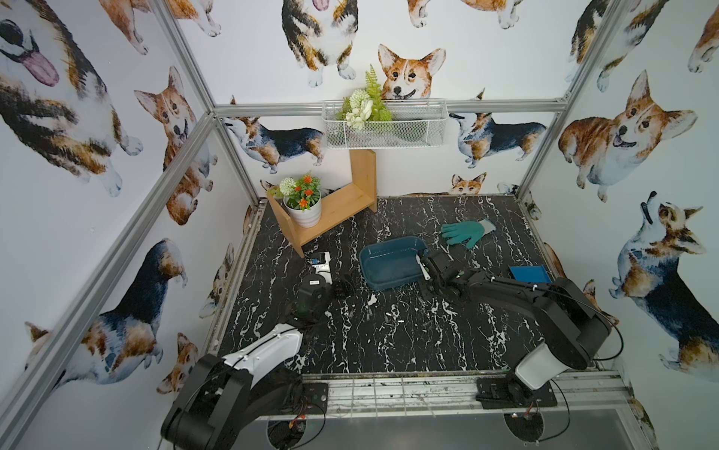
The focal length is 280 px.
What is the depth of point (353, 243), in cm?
109.0
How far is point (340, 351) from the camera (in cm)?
83.3
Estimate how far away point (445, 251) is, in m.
1.062
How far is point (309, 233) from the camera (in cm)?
103.1
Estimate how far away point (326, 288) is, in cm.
76.2
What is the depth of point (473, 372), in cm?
81.0
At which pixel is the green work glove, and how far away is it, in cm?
(472, 232), 110.1 cm
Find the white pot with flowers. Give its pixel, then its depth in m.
(302, 196), 0.944 m
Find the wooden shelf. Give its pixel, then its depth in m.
(342, 203), 1.162 m
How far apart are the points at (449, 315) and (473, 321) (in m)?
0.076
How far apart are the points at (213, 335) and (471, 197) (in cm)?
111.9
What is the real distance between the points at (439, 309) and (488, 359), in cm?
19.3
